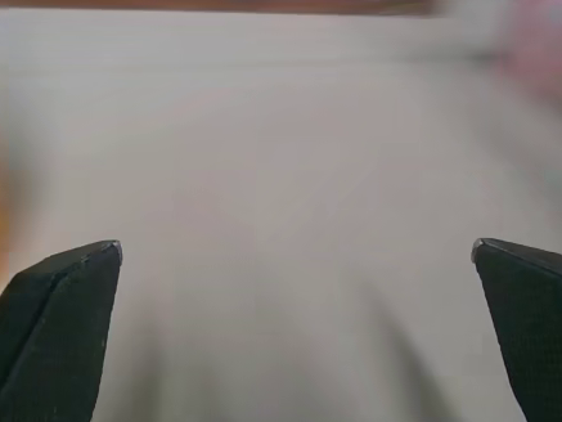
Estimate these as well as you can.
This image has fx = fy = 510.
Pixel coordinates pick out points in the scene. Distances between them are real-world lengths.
As the crow flies, the spot at (22, 399) to the spot at (142, 407) is 0.071 meters.
Measured in 3D, the distance from the spot at (91, 277) to the spot at (80, 387) is 0.018 meters.
The vector from the spot at (302, 395) to the spot at (99, 348) has a length of 0.064 meters.
Checking the spot at (142, 407) against the spot at (80, 387), the one with less depth is the spot at (80, 387).
In this image, the depth of the spot at (99, 348) is roughly 0.088 meters.
